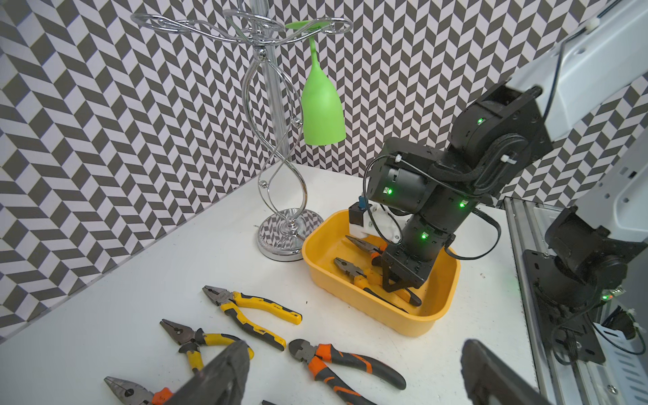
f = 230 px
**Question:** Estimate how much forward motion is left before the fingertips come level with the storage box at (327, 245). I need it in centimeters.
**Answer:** 31.7 centimeters.

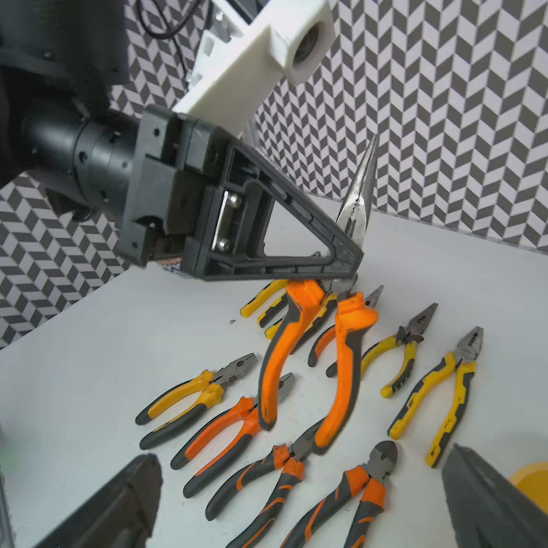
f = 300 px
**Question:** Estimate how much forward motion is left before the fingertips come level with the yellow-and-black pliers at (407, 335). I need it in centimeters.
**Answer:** 26.7 centimeters.

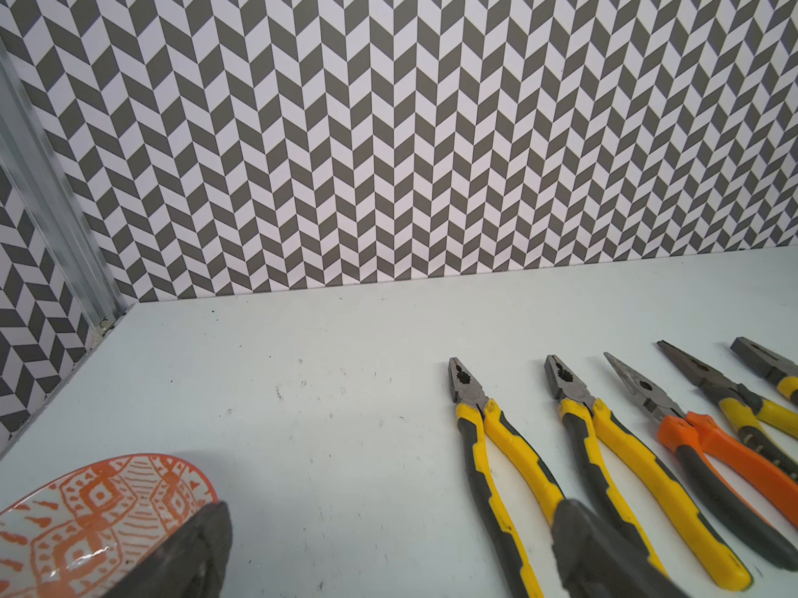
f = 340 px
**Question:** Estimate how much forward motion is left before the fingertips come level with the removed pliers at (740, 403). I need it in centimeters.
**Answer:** 14.4 centimeters.

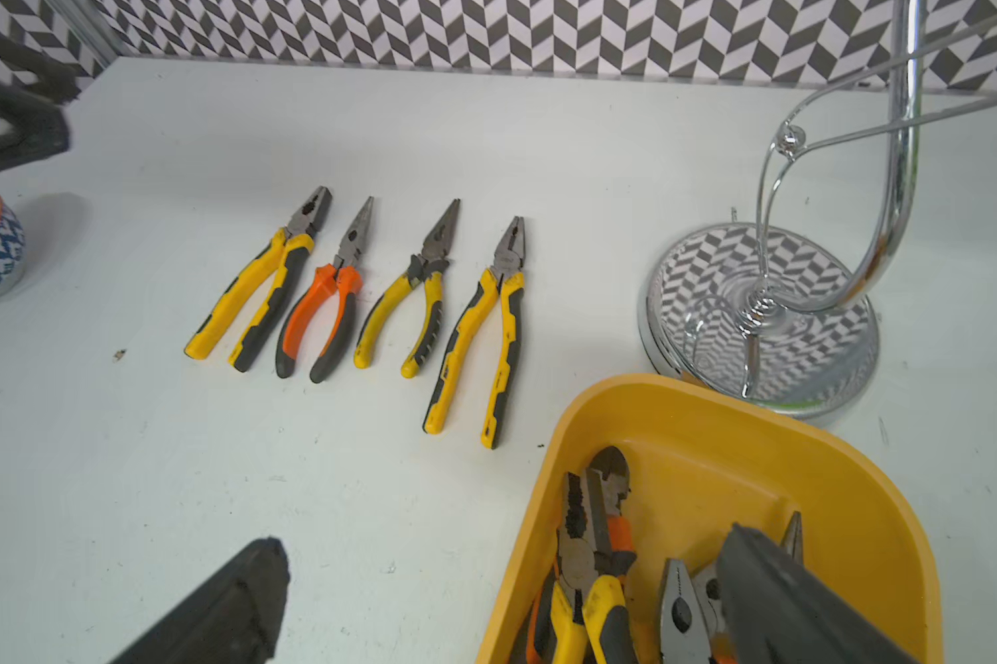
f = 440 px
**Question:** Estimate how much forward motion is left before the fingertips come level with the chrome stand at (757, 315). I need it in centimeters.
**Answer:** 19.0 centimeters.

